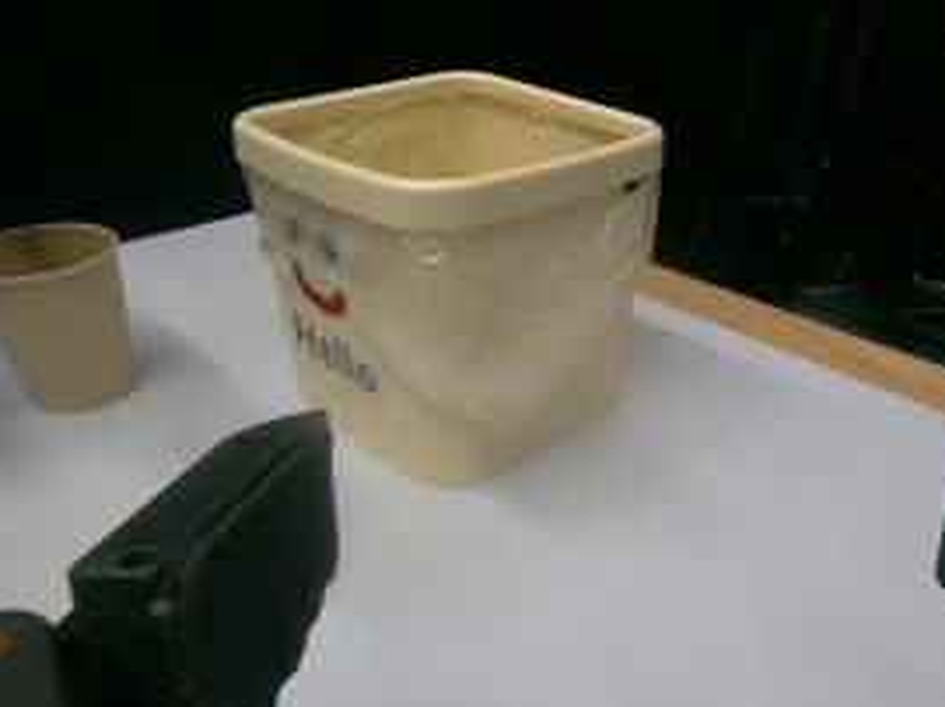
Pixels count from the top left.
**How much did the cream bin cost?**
I can't tell the bin's price from this photo.

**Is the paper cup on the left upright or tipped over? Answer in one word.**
Upright

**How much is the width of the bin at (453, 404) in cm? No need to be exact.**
~18 cm

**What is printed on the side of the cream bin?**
A smiley face and "Hello"

